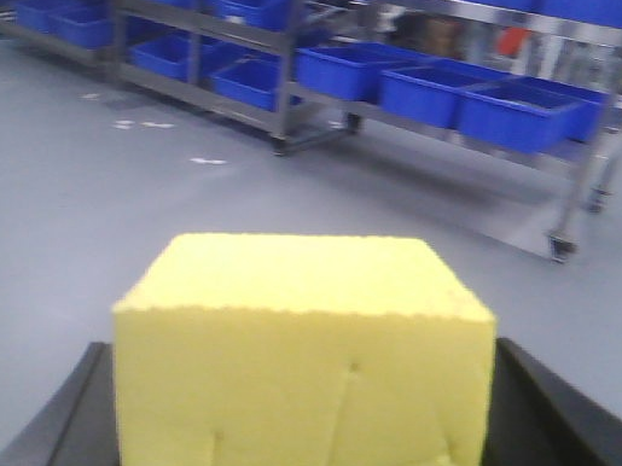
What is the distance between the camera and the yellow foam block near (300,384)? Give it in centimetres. Looks like 8.4 cm.
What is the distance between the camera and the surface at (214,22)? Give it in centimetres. Looks like 301.2 cm.
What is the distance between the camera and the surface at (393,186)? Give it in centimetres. Looks like 275.7 cm.
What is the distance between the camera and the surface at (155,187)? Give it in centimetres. Looks like 245.7 cm.
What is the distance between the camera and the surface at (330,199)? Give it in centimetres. Looks like 254.7 cm.
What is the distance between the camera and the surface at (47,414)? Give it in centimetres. Looks like 9.5 cm.
